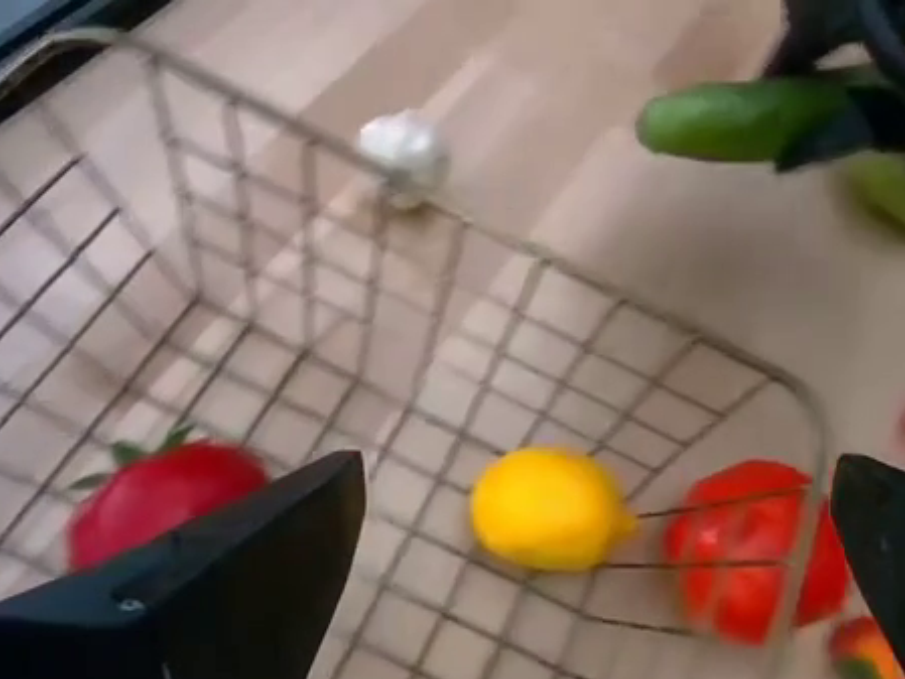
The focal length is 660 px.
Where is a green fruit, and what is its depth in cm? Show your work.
Location: (720, 121)
Endpoints: (637, 120), (823, 120)
Size in the image = 823 - 637 = 186 px
Real size ≈ 8.8 cm
Distance from the camera = focal length · real size / size in the image = 660 · 8.8 / 186 = 31.2 cm
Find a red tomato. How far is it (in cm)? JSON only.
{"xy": [182, 482], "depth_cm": 22.5}
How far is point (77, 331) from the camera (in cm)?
29.2
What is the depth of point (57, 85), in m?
0.333
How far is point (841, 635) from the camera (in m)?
0.313
